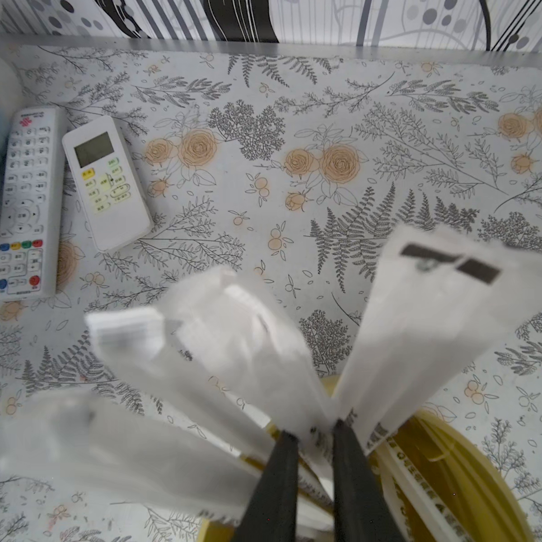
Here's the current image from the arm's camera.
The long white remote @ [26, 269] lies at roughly 27.4 cm from the camera.
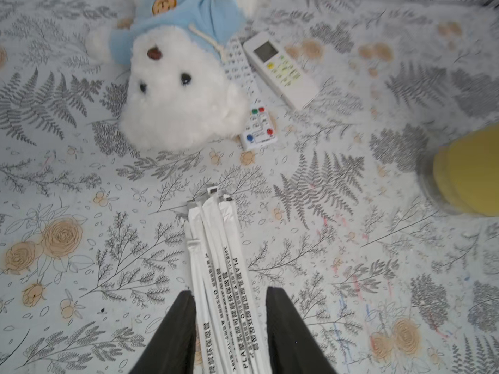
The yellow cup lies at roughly 27.4 cm from the camera.
